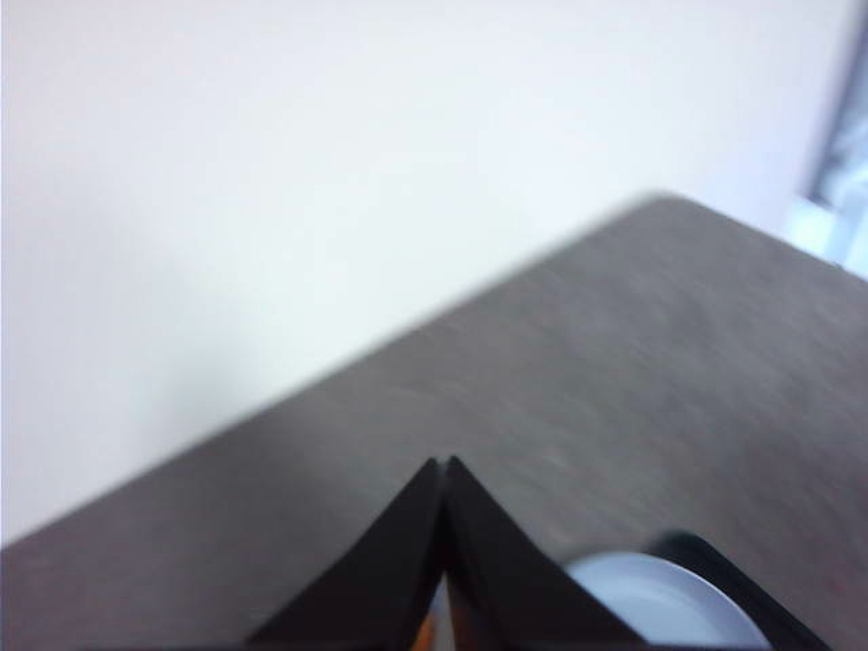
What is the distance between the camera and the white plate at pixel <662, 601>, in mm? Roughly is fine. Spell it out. five hundred fifty-eight millimetres
